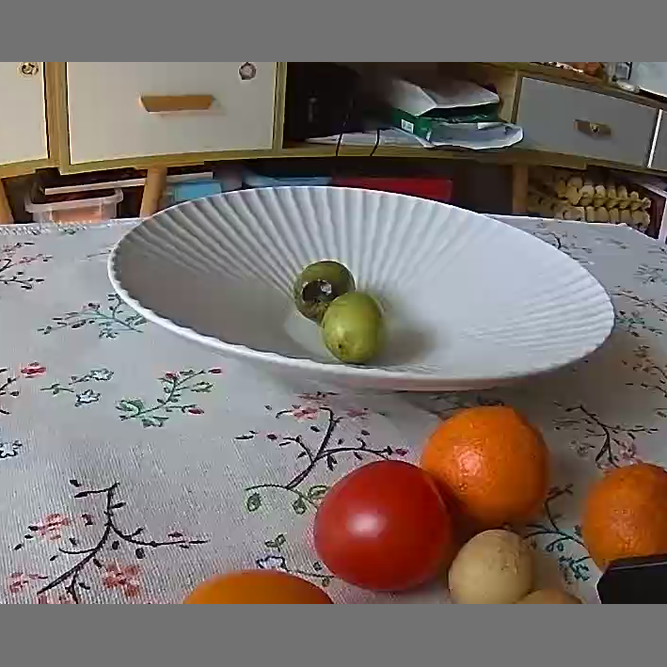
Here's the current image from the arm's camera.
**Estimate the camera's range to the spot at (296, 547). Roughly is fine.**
8 inches.

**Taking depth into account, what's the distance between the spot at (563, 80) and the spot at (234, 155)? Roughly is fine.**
It comes to 30 inches.

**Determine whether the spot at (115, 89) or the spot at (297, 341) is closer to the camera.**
Pretty sure it's the spot at (297, 341).

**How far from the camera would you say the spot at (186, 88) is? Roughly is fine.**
I'd estimate 44 inches.

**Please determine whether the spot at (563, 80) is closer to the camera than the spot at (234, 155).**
No.

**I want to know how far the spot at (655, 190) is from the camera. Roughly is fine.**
Maybe 68 inches.

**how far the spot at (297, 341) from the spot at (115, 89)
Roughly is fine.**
37 inches or so.

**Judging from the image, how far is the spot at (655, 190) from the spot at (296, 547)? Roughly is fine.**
Roughly 72 inches in a straight line.

